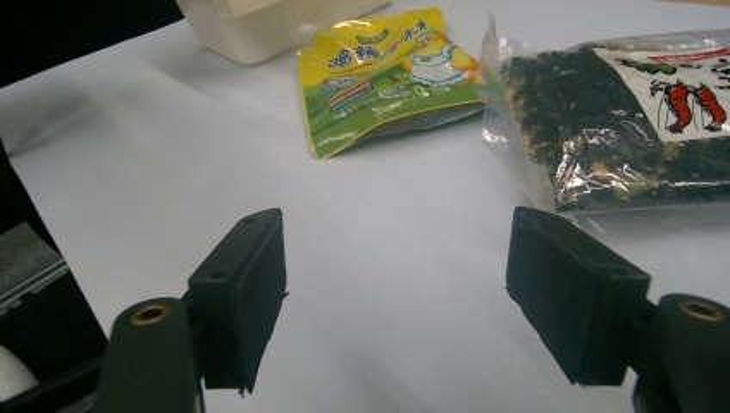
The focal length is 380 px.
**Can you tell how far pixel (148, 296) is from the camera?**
about 191 millimetres

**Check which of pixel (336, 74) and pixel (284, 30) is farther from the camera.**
pixel (284, 30)

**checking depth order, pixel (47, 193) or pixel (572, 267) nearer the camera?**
pixel (572, 267)

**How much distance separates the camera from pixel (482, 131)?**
about 239 millimetres

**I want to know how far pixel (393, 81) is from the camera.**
about 260 millimetres

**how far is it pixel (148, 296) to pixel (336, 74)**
about 217 millimetres

